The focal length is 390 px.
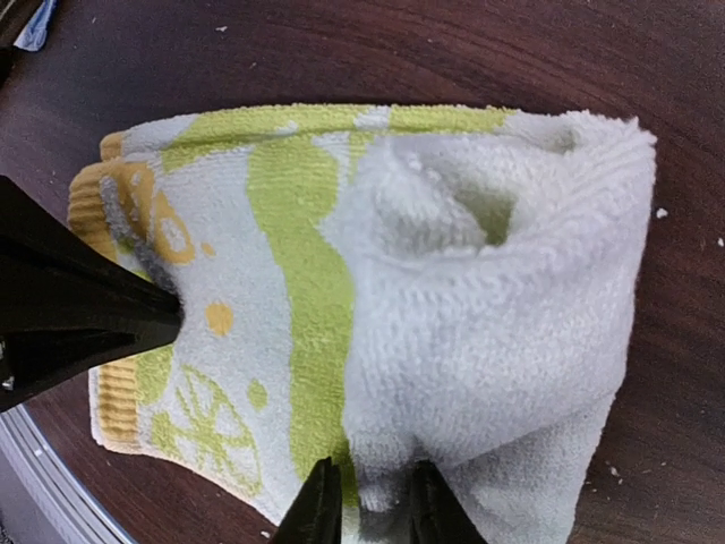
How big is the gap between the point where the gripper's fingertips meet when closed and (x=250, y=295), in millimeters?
61

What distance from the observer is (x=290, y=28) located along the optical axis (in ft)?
0.364

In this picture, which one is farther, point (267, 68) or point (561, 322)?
point (267, 68)

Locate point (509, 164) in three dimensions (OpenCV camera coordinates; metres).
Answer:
(0.029, -0.022, 0.074)

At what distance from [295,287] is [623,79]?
108mm

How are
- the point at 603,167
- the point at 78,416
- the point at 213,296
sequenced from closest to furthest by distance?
1. the point at 603,167
2. the point at 213,296
3. the point at 78,416

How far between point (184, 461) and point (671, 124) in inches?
7.65

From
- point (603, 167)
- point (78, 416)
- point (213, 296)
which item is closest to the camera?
point (603, 167)

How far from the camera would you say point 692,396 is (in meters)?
0.079

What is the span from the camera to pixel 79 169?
0.154m

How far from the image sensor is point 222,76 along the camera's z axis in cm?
12.1

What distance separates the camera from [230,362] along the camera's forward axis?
112 mm

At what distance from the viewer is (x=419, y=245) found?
0.075 meters

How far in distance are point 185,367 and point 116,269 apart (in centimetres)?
4.1

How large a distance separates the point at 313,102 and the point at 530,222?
0.076 m

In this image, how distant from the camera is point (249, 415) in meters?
0.109

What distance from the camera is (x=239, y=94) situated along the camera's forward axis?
0.119m

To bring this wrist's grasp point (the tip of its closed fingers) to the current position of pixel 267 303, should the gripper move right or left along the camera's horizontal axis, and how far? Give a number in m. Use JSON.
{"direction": "left", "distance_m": 0.030}

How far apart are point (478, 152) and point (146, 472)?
7.89 inches

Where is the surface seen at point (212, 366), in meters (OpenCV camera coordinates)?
(-0.050, 0.031, 0.114)

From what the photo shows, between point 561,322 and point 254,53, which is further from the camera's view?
point 254,53

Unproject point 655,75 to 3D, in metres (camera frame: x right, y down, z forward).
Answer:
(0.080, -0.054, 0.077)

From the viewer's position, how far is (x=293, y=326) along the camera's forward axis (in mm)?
104

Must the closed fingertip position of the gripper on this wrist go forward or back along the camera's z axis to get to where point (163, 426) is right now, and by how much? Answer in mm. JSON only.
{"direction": "forward", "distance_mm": 31}

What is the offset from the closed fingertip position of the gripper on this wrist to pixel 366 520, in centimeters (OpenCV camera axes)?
(-0.2, 1.4, -0.2)

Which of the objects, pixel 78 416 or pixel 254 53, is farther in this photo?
pixel 78 416

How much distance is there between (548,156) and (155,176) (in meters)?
0.108
